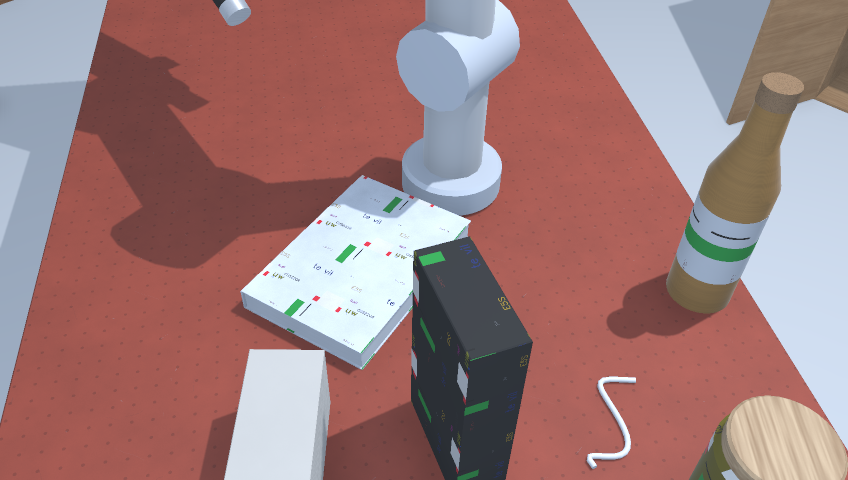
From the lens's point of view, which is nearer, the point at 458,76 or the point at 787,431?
the point at 787,431

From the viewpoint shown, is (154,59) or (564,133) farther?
(154,59)

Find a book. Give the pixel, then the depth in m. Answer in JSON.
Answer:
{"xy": [352, 270], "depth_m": 0.707}

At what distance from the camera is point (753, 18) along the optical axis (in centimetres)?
255.2

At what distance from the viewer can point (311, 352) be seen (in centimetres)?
58.0

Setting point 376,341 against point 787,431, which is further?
point 376,341

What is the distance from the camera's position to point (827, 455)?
0.470 meters

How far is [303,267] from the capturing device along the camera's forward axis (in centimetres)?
70.9

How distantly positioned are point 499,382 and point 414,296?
95 millimetres

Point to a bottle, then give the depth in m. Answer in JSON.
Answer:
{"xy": [734, 202], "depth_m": 0.618}

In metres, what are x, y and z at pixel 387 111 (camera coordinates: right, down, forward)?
(-0.044, -0.156, 0.927)

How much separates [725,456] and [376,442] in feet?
0.859

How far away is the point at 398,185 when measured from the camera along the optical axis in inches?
32.70

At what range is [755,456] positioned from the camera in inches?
18.44

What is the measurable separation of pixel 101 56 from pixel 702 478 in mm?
877

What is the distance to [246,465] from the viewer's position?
513mm

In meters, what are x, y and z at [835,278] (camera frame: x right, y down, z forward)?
(0.923, 0.086, 1.714)

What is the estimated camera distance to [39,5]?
2508 mm

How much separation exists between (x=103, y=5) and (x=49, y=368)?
2.192 metres
